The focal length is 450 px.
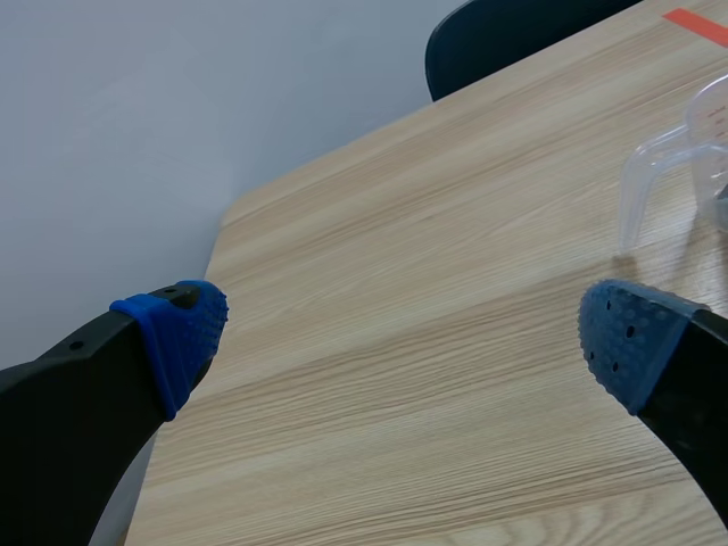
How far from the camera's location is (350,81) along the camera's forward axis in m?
0.89

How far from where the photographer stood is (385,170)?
0.58 metres

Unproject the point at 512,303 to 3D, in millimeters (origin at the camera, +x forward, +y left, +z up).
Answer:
(358, -116, -17)

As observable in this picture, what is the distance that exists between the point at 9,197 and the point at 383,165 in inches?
17.66

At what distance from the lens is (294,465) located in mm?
350

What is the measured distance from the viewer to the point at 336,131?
877mm

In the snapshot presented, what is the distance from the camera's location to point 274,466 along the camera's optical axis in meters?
0.36

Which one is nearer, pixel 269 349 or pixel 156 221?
pixel 269 349

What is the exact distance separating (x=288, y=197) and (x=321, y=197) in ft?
0.23

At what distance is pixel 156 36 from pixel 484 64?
46.5 centimetres

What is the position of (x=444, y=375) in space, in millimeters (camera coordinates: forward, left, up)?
(343, -59, -72)

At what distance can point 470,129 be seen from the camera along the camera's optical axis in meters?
0.56

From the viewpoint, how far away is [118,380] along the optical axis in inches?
3.18

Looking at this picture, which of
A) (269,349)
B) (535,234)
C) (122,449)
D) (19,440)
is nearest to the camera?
(19,440)

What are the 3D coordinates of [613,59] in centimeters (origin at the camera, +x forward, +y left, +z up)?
(51.4, -28.6, 25.9)

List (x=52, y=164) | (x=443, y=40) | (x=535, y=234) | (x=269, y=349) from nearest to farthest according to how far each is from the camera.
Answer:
(x=535, y=234), (x=269, y=349), (x=52, y=164), (x=443, y=40)

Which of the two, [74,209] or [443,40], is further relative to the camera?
[443,40]

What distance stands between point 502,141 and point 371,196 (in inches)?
6.51

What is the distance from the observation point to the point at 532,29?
0.62 m

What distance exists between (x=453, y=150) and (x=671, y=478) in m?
0.41

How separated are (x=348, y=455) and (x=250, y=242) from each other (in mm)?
368

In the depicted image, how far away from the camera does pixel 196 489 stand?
0.38 meters

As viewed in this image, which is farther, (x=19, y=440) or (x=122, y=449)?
(x=122, y=449)
